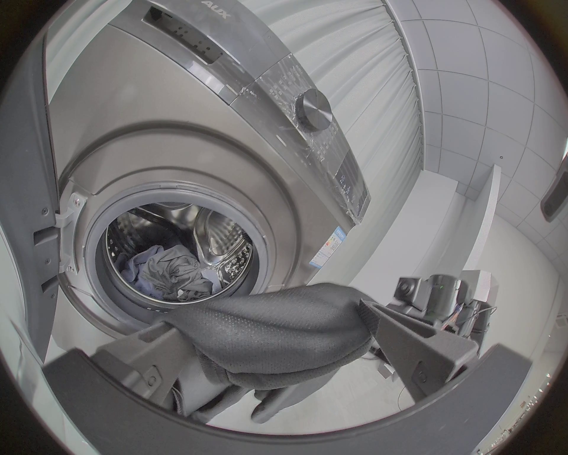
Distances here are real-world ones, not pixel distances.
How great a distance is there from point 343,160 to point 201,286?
0.46 meters

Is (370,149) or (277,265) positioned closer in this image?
(277,265)

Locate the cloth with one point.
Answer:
(279, 323)

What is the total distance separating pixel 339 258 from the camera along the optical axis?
1.54 metres

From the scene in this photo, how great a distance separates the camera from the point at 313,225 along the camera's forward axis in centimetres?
30.3

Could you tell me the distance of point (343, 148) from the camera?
25.4 cm

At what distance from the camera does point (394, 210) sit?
6.325 feet

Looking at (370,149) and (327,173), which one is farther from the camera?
(370,149)

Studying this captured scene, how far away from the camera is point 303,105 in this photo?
6.37 inches

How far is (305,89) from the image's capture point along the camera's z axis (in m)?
0.17

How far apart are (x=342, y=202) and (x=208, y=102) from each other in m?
0.28

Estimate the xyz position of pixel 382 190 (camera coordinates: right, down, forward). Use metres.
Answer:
(1.069, -0.390, 1.462)

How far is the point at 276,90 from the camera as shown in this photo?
5.81 inches

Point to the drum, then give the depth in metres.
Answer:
[171,272], 0.345 metres

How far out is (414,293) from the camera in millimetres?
118

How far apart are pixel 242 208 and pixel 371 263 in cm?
241.1

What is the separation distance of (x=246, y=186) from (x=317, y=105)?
5.97 inches

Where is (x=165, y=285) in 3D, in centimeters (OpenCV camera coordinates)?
(-30.9, 15.3, 32.7)

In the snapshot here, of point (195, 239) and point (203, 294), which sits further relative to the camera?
point (195, 239)
